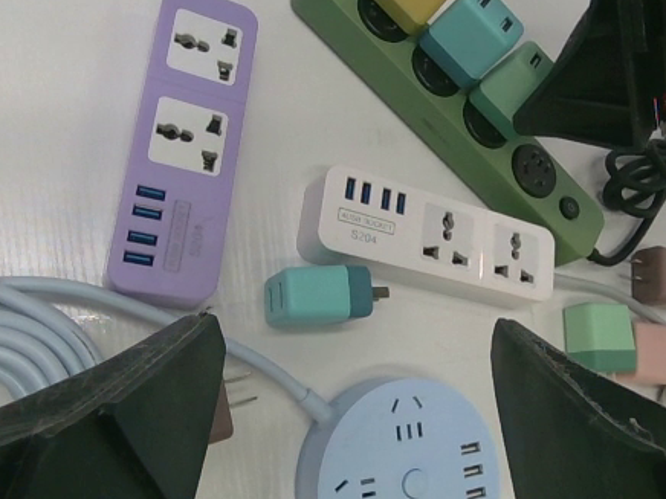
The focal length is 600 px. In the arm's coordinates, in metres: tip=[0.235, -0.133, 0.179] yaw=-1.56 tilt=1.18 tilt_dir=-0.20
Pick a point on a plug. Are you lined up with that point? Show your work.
Plug: at (330, 293)
Spot straight below the gripper: (211, 362)
Offset right in the image: about 0.047 m
Offset up in the image: about 0.032 m
Image right, in the arm's axes = (cos(yaw), sin(yaw)) = (cos(-1.56), sin(-1.56)) = (0.011, -1.000)
Image up, in the arm's axes = (-sin(yaw), cos(yaw)) = (1.000, 0.011)
Move = offset right * image right + offset up * image up = 0.047 * (0.011, -1.000) + 0.032 * (1.000, 0.011) = (0.033, -0.047) m
Target = tip + move = (0.235, -0.133) + (0.033, -0.047) = (0.268, -0.180) m
Length of the move = sqrt(0.033^2 + (-0.047)^2) = 0.057 m
Lined up (within 0.02 m)? 0.057 >= 0.02, so no
